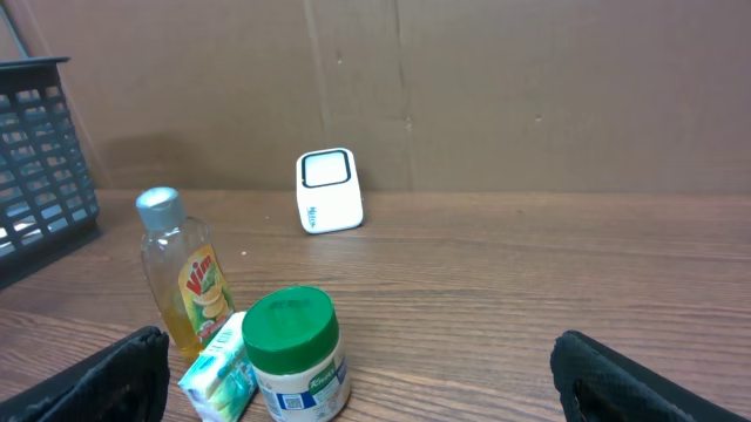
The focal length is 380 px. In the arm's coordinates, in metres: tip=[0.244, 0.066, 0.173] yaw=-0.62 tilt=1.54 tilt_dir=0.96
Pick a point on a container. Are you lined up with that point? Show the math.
Container: pixel (290, 324)
Spot straight below the gripper: below the picture
Gap right in the picture ≈ -0.070 m
Gap up in the picture ≈ 0.128 m
Picture right, in the arm's axes = (cos(yaw), sin(yaw)) = (cos(-0.62), sin(-0.62)) = (0.814, -0.581)
Picture up, in the arm's axes = (-sin(yaw), cos(yaw)) = (0.581, 0.814)
Move = gap right × picture right + gap up × picture up = -0.070 × (0.814, -0.581) + 0.128 × (0.581, 0.814) = (0.017, 0.145) m
Target = tip + move = (0.244, 0.066) + (0.017, 0.145) = (0.261, 0.211) m
Distance to move = √(0.017² + 0.145²) = 0.146 m
Lined up (within 0.02 m)? 0.146 ≥ 0.02, so no
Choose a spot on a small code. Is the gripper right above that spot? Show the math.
Small code: pixel (293, 402)
Spot straight below the gripper: below the picture
Gap right in the picture ≈ -0.072 m
Gap up in the picture ≈ 0.103 m
Picture right, in the arm's axes = (cos(yaw), sin(yaw)) = (cos(-0.62), sin(-0.62)) = (0.814, -0.581)
Picture up, in the arm's axes = (-sin(yaw), cos(yaw)) = (0.581, 0.814)
Move = gap right × picture right + gap up × picture up = -0.072 × (0.814, -0.581) + 0.103 × (0.581, 0.814) = (0.001, 0.126) m
Target = tip + move = (0.244, 0.066) + (0.001, 0.126) = (0.245, 0.192) m
Distance to move = √(0.001² + 0.126²) = 0.126 m
Lined up (within 0.02 m)? 0.126 ≥ 0.02, so no
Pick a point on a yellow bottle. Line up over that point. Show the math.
Yellow bottle: pixel (181, 264)
Spot straight below the gripper: below the picture
Gap right in the picture ≈ -0.160 m
Gap up in the picture ≈ 0.174 m
Picture right, in the arm's axes = (cos(yaw), sin(yaw)) = (cos(-0.62), sin(-0.62)) = (0.814, -0.581)
Picture up, in the arm's axes = (-sin(yaw), cos(yaw)) = (0.581, 0.814)
Move = gap right × picture right + gap up × picture up = -0.160 × (0.814, -0.581) + 0.174 × (0.581, 0.814) = (-0.029, 0.235) m
Target = tip + move = (0.244, 0.066) + (-0.029, 0.235) = (0.215, 0.301) m
Distance to move = √((-0.029)² + 0.235²) = 0.237 m
Lined up before the move (within 0.02 m)? 0.237 ≥ 0.02, so no
